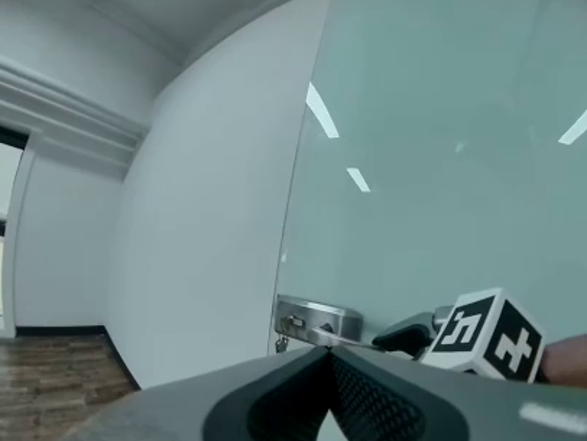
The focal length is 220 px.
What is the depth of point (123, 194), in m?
1.552
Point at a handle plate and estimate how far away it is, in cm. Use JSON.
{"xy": [315, 323], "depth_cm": 35.6}
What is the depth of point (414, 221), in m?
0.358
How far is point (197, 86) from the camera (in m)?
1.103
